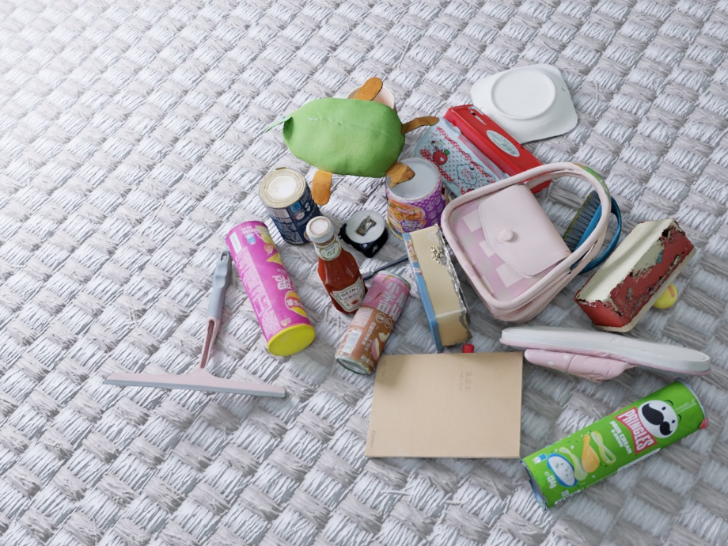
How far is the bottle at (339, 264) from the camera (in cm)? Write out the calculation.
Edges: (314, 217), (356, 311)
Real span across the view ≈ 14.3 cm
Span in pixels = √((356 − 314)² + (311 − 217)²) = 103 px
Focal length ≈ 730 px
Distance = focal length × real span / span in pixels = 730 × 14.3 / 103 = 101.3 cm
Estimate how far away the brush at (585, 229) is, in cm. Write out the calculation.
Edges: (619, 209), (579, 273)
Real span across the view ≈ 11.3 cm
Span in pixels = √((619 − 579)² + (273 − 209)²) = 75 px
Distance = focal length × real span / span in pixels = 730 × 11.3 / 75 = 110.0 cm
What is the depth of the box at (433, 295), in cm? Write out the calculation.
Edges: (422, 228), (456, 344)
Real span across the view ≈ 17.4 cm
Span in pixels = √((456 − 422)² + (344 − 228)²) = 121 px
Distance = focal length × real span / span in pixels = 730 × 17.4 / 121 = 105.0 cm
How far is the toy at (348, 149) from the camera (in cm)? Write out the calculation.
Edges: (311, 165), (435, 116)
Real span across the view ≈ 19.7 cm
Span in pixels = √((435 − 311)² + (165 − 116)²) = 133 px
Distance = focal length × real span / span in pixels = 730 × 19.7 / 133 = 108.1 cm
